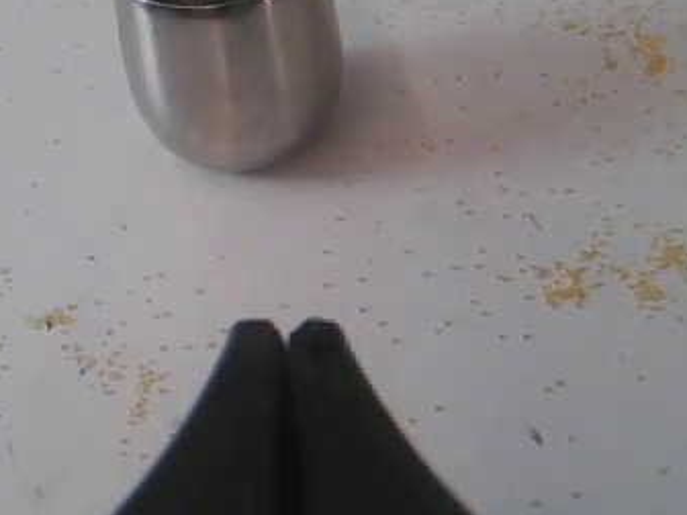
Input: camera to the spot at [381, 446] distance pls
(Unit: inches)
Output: 3.6
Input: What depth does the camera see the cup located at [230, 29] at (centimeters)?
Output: 29.7
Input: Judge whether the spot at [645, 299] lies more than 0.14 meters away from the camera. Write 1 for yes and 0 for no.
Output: 1
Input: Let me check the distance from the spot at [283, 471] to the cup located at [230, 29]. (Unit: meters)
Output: 0.224
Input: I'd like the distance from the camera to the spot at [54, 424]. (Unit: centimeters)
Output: 28.9
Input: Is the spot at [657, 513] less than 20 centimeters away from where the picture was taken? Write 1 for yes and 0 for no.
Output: 0
